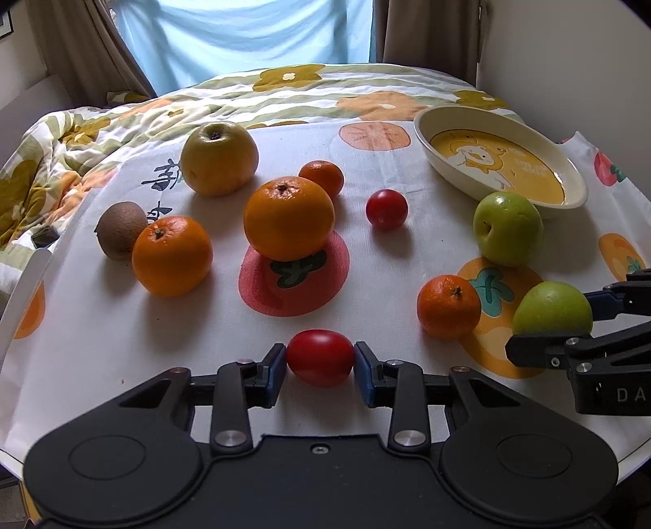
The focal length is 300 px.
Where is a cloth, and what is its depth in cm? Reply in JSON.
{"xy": [407, 260], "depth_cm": 20.8}
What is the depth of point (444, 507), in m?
0.040
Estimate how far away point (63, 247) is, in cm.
23.5
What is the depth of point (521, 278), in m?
0.193
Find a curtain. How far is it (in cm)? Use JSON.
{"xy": [243, 36], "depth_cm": 111.1}
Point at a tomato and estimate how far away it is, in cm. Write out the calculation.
Position in the image: (320, 357)
Edges: (320, 329), (320, 387)
Apparent span = 387 - 329 = 58 px
Actual span ≈ 2.9 cm
Distance = focal length * actual span / apparent span = 300 * 2.9 / 58 = 15.0 cm
